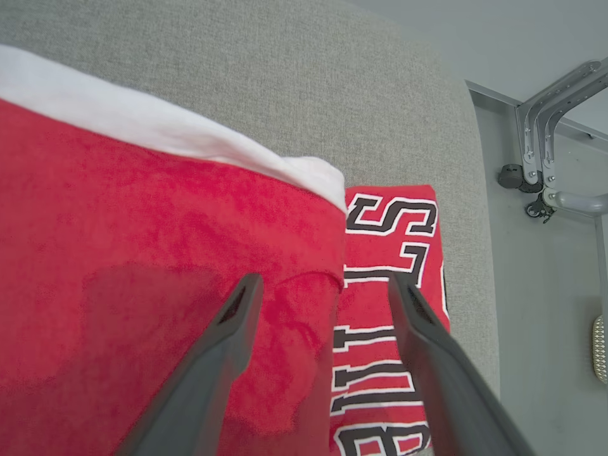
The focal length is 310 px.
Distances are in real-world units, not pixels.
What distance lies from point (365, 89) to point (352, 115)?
28mm

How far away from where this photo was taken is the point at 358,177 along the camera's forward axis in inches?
7.96

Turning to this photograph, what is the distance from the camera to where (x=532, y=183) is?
2.327 feet

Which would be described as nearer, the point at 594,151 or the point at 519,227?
the point at 519,227

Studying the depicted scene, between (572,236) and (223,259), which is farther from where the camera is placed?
(572,236)

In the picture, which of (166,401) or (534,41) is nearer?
(166,401)

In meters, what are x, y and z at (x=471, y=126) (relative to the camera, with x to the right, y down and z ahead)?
(0.139, -0.084, 0.259)

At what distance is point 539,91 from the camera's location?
684 mm

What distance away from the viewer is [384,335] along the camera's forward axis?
15.8cm

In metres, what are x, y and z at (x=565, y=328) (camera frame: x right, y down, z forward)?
(0.642, 0.245, 0.703)

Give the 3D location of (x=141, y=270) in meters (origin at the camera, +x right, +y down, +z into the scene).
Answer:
(-0.069, 0.018, 0.134)

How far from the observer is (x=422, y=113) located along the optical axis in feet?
0.793

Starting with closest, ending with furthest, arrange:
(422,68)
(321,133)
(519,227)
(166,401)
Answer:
1. (166,401)
2. (321,133)
3. (422,68)
4. (519,227)

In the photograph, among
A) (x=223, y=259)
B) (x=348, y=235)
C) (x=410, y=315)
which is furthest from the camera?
(x=348, y=235)

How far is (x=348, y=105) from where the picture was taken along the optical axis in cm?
21.8

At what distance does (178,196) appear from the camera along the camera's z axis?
146mm

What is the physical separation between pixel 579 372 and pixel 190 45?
99.9cm

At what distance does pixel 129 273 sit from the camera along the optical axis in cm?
13.2

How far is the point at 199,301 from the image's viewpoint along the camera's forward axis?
135 millimetres

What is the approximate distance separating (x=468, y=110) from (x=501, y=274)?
0.554m

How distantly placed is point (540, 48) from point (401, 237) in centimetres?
66.5

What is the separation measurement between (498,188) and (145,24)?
31.12 inches

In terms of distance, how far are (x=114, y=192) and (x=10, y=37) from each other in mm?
106
